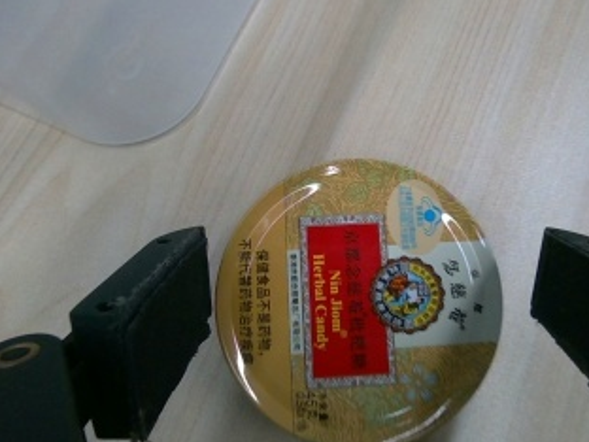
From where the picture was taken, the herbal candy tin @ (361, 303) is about 9.8 cm away.
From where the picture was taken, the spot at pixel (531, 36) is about 13.4 cm away.
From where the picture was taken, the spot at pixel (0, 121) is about 14.0 cm away.
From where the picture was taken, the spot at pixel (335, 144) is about 13.1 cm away.
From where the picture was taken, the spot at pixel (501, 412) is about 11.2 cm away.
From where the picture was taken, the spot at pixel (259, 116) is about 13.5 cm away.
